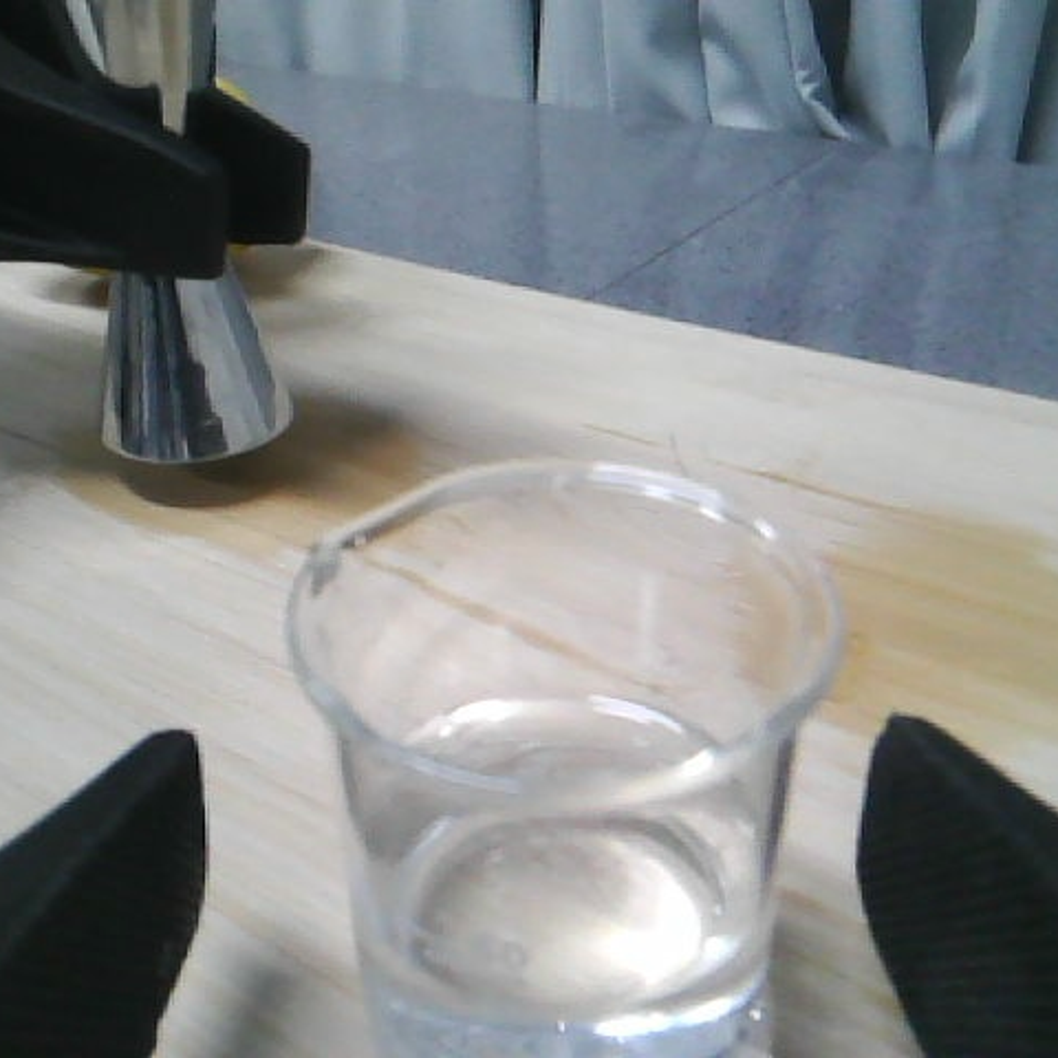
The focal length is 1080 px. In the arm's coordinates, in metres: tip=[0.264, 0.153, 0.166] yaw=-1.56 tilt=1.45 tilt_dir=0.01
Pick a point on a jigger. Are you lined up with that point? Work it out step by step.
Jigger: pixel (195, 395)
Spot straight below the gripper: (562, 982)
Gap right in the picture ≈ -0.069 m
Gap up in the picture ≈ 0.115 m
Picture right, in the arm's axes = (cos(yaw), sin(yaw)) = (cos(-1.56), sin(-1.56)) = (0.011, -1.000)
Picture up, in the arm's axes = (-sin(yaw), cos(yaw)) = (1.000, 0.011)
Move = gap right × picture right + gap up × picture up = -0.069 × (0.011, -1.000) + 0.115 × (1.000, 0.011) = (0.114, 0.070) m
New position = tip + move = (0.264, 0.153) + (0.114, 0.070) = (0.378, 0.223) m
Length of the move = √(0.114² + 0.070²) = 0.134 m
Lined up (within 0.02 m)? 0.134 ≥ 0.02, so no
